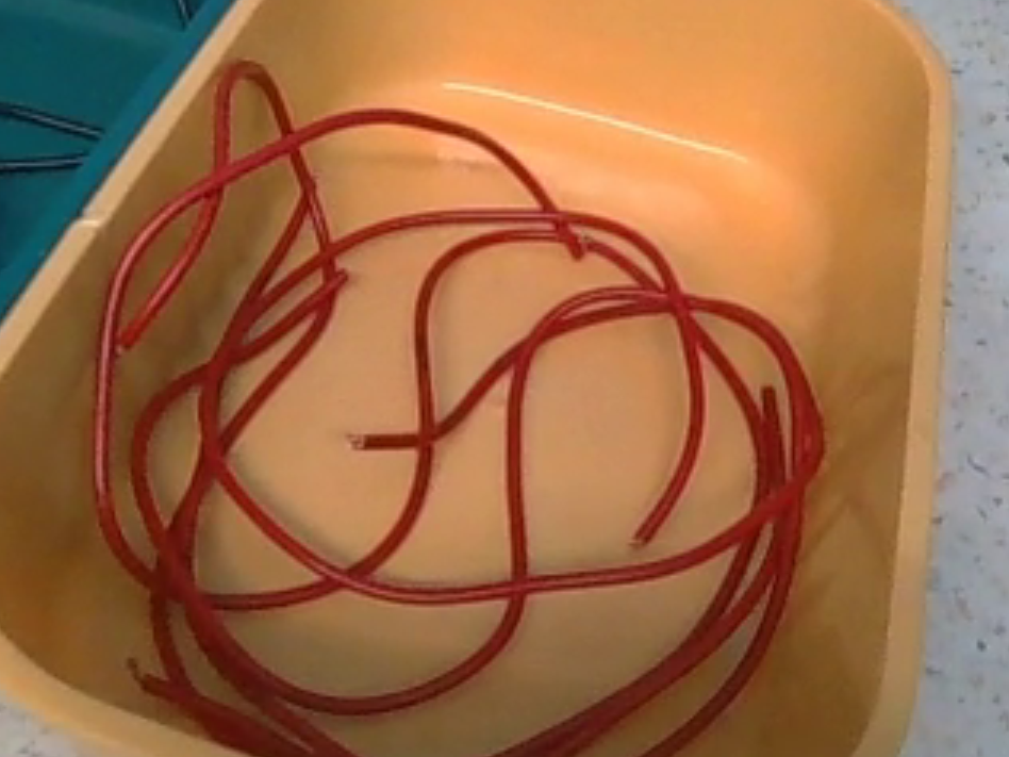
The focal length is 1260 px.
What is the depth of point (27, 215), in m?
0.32
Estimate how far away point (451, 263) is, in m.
0.32
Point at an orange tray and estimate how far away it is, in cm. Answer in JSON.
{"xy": [866, 193], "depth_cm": 31.1}
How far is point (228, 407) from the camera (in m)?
0.29
